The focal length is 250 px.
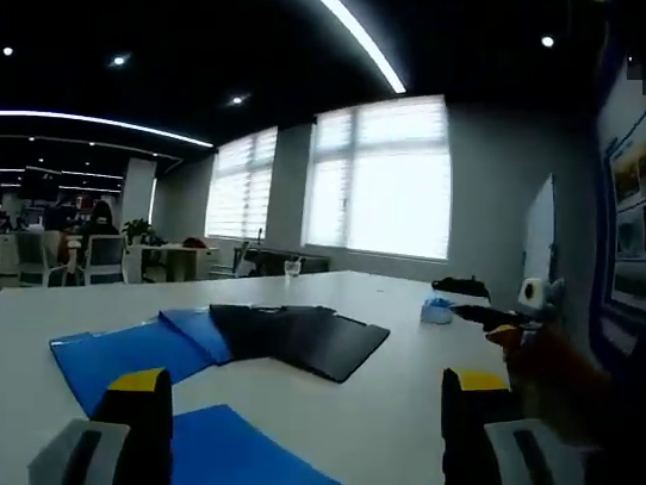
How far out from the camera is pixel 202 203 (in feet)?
16.586

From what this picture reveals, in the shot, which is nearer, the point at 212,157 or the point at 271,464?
the point at 271,464

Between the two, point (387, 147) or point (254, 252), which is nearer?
point (387, 147)

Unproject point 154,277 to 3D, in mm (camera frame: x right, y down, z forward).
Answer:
(-2858, 556, 3557)

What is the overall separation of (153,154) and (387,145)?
5282 millimetres

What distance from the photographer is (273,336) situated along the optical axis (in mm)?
508

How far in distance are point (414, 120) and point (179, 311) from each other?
274.9 cm

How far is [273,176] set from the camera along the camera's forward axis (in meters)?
3.680

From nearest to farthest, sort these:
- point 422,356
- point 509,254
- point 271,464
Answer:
point 271,464 < point 422,356 < point 509,254

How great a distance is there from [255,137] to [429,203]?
3171mm

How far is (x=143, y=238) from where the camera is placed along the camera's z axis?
302.1 cm

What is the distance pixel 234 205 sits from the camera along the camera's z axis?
14.060 ft

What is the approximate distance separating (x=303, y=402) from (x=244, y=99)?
4.036m

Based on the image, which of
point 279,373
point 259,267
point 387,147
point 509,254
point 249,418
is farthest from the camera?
point 259,267

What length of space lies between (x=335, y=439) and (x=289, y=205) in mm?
3334

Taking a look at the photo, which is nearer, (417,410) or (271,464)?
(271,464)

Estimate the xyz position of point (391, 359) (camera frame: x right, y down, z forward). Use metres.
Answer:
(0.148, 0.244, 0.478)

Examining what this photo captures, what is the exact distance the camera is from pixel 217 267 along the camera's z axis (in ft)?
11.266

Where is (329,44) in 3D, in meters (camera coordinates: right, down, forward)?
(0.105, -2.153, 2.110)

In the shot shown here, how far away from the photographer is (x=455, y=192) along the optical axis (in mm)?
2137

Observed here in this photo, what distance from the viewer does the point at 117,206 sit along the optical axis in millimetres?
4857

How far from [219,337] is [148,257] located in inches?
137.71

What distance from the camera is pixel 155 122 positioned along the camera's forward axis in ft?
11.570
